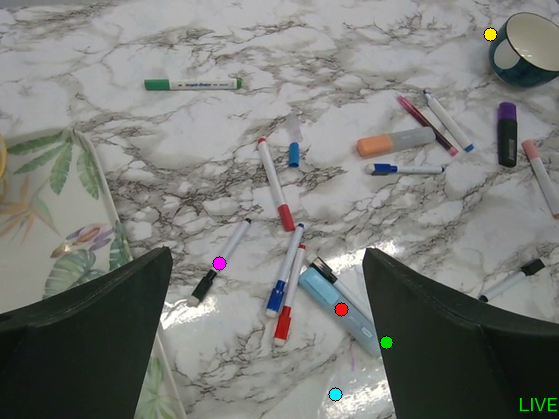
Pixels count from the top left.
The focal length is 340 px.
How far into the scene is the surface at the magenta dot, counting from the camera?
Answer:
36.9cm
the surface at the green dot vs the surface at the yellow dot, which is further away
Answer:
the surface at the yellow dot
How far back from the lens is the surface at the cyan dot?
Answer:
34.9cm
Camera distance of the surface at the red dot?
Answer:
36.5cm
